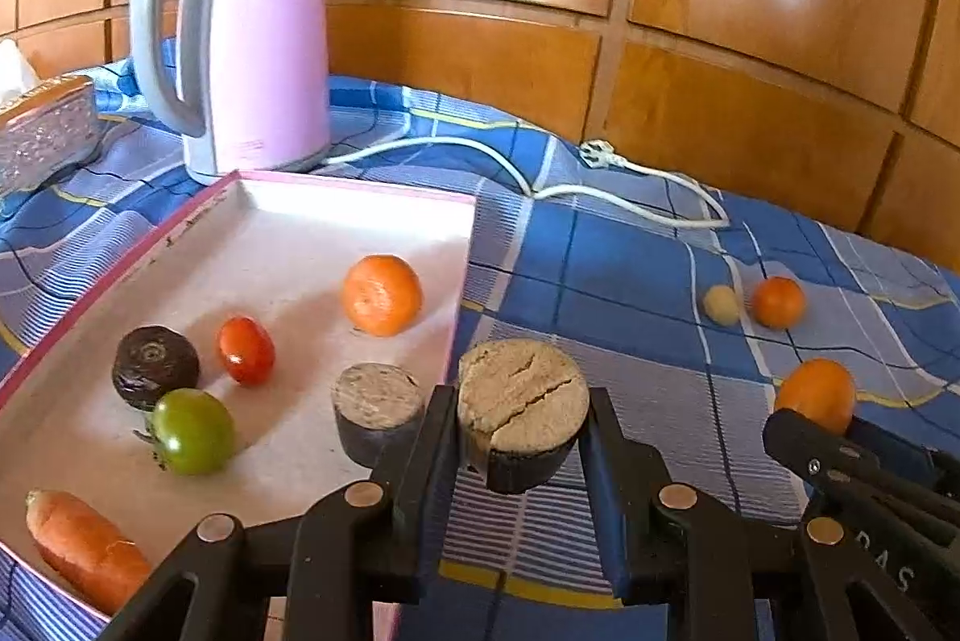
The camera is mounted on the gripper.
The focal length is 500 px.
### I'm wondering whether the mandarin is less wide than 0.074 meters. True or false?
True

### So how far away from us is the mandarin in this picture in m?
0.226

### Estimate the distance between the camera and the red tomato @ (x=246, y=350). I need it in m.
0.186

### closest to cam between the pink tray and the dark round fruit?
dark round fruit

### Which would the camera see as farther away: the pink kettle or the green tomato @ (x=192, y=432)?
pink kettle

